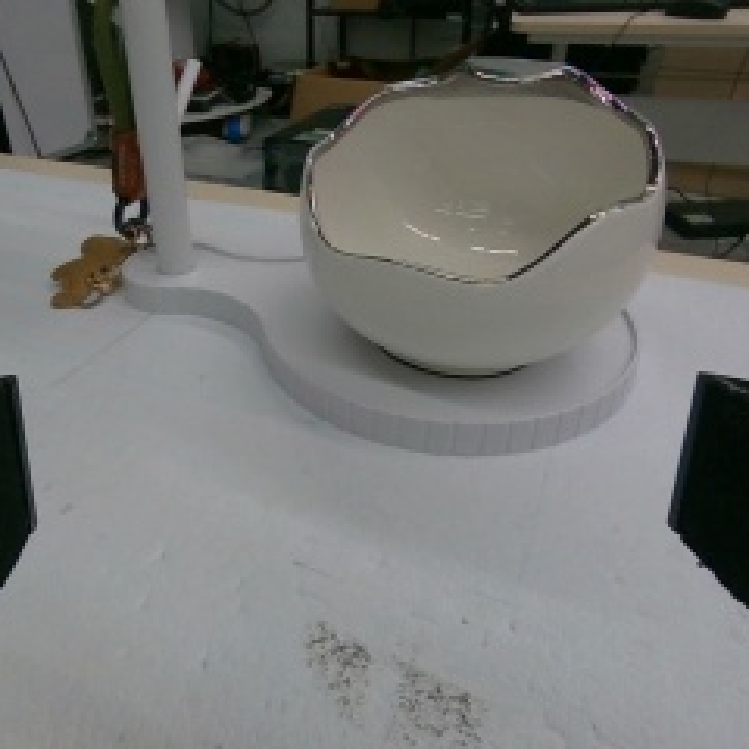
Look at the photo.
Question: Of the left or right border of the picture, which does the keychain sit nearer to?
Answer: left

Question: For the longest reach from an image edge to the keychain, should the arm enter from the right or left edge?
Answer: right

